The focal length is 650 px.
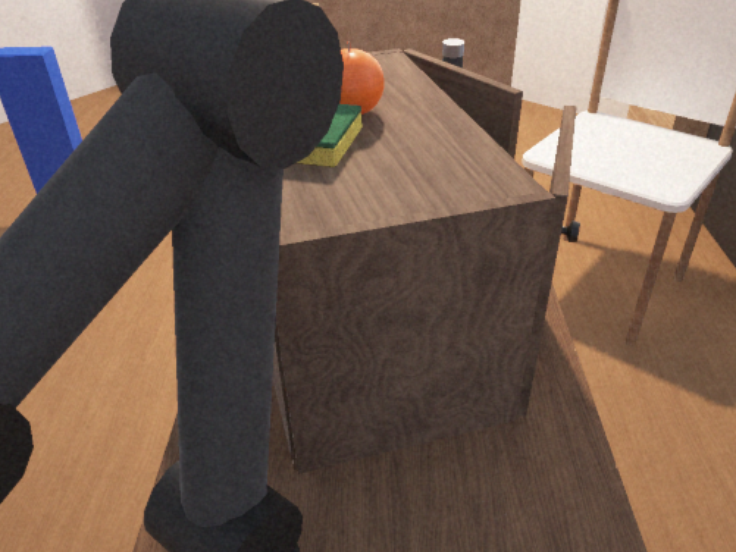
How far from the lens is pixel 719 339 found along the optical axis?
1.824 meters

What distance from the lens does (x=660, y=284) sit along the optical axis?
2.036 metres

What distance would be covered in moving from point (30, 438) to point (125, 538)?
3.682ft

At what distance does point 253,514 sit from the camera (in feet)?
1.604

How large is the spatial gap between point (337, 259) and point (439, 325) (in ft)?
0.454

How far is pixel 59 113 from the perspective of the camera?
2087 mm

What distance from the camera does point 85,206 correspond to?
34.2 cm

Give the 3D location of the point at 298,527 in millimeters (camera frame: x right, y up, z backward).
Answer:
(-58, -211, -537)

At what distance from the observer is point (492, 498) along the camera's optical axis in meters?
0.665

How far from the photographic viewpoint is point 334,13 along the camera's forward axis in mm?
1232

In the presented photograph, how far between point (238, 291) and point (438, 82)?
57.2cm

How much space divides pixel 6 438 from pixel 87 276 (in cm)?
11.6

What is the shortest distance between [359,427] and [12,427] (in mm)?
367

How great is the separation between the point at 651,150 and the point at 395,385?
1405 millimetres

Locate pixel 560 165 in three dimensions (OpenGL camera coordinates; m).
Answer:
(0.185, 0.106, -0.623)

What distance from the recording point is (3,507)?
1.435m

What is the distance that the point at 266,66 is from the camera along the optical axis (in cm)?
32.7

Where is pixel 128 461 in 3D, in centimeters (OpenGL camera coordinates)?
(-57.0, -44.2, -152.8)
